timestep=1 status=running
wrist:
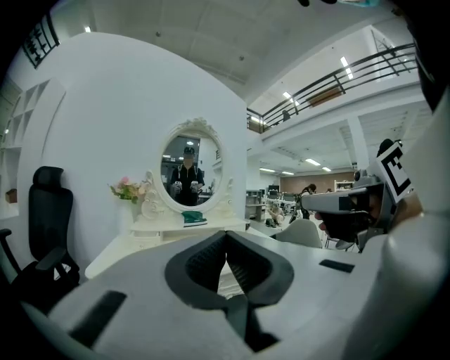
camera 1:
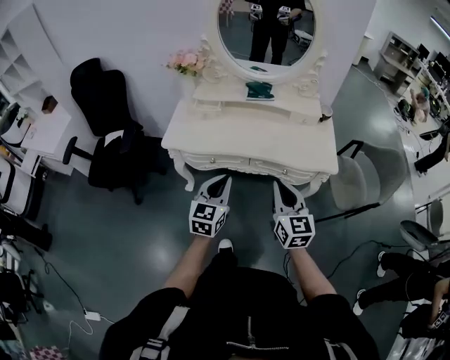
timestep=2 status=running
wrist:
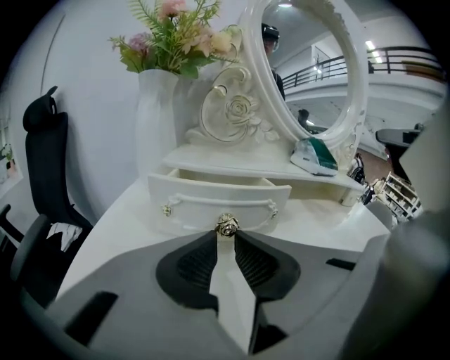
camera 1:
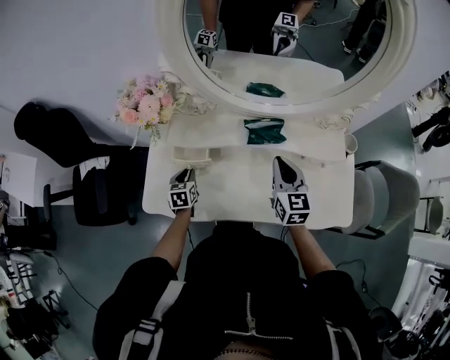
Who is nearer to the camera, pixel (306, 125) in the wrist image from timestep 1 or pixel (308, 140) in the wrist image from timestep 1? pixel (306, 125) in the wrist image from timestep 1
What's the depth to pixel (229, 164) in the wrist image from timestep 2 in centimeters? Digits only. 18
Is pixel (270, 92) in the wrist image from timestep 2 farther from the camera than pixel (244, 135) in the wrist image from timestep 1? No.
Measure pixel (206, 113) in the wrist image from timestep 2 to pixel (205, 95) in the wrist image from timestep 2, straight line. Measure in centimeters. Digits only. 5
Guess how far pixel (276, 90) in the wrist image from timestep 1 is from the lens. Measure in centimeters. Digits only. 324
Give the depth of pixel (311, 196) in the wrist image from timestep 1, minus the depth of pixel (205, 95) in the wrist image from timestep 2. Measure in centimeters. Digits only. -8
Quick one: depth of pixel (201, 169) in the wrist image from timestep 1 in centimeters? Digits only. 80
